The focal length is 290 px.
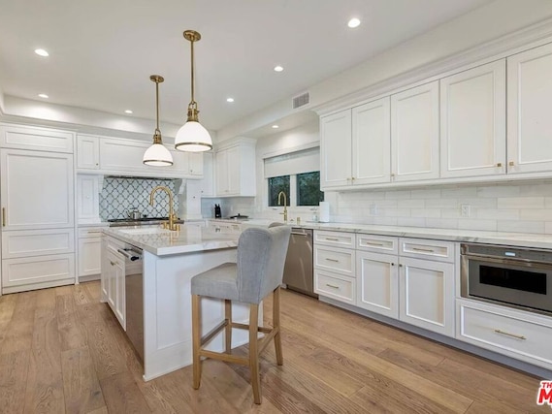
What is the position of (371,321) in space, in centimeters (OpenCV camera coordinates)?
(92, 112, 284)

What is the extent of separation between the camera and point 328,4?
7.18ft

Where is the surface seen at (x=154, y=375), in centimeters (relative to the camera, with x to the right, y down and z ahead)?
(-80, 111, 191)

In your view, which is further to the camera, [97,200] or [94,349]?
[97,200]

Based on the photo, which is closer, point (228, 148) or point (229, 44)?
point (229, 44)

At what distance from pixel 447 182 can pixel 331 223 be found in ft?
4.80

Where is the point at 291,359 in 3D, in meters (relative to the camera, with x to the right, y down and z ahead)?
(0.11, 1.12, 2.15)

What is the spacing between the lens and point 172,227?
2.84 metres

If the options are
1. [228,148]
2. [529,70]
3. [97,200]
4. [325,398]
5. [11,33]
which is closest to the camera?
[325,398]

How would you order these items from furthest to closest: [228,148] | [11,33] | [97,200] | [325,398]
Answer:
[228,148]
[97,200]
[11,33]
[325,398]

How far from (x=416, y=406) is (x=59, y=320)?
10.5 feet

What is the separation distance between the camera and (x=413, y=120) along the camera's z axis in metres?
2.74

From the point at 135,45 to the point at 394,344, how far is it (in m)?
3.47

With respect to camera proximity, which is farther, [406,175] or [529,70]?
[406,175]

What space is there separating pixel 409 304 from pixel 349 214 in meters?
1.43

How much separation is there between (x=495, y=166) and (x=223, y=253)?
7.19 ft

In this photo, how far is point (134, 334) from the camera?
2.11 metres

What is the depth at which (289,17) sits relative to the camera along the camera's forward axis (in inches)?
92.0

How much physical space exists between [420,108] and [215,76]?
87.0 inches

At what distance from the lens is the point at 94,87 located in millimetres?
3599

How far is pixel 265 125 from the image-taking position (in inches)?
176

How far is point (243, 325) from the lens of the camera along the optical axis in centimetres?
201

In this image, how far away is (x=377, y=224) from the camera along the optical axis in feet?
11.1
